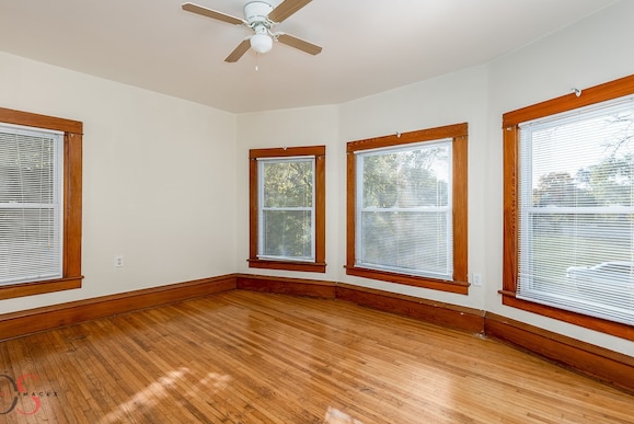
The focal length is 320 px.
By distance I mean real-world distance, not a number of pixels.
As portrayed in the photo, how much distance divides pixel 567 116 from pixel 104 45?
398 cm

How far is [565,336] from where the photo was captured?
255cm

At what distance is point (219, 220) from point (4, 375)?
2796 millimetres

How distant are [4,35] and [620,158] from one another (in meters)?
4.94

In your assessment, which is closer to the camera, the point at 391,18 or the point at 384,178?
the point at 391,18

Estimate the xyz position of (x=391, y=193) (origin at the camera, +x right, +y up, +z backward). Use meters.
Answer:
(0.92, 0.23, -3.93)

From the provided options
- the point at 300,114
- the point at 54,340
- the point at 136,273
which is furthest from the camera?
the point at 300,114

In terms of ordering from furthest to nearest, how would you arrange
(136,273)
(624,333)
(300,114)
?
(300,114)
(136,273)
(624,333)

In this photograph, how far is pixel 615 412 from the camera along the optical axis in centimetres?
198

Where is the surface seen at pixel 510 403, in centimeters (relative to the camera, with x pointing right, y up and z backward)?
(125, -123, -206)

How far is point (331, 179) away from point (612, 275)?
9.97ft

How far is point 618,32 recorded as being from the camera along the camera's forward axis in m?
2.27

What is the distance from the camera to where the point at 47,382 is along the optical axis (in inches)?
87.6

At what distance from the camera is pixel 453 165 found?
11.2 ft

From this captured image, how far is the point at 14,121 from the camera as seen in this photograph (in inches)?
118

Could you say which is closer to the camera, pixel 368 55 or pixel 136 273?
pixel 368 55

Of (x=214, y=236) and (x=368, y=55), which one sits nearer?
(x=368, y=55)

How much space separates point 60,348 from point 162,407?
4.93ft

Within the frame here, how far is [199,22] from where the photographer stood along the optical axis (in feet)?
8.00

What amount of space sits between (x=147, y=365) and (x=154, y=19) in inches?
106

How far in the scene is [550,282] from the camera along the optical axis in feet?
8.84

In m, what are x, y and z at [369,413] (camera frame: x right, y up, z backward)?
(0.32, -1.23, -1.94)

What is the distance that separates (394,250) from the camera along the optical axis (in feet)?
12.8
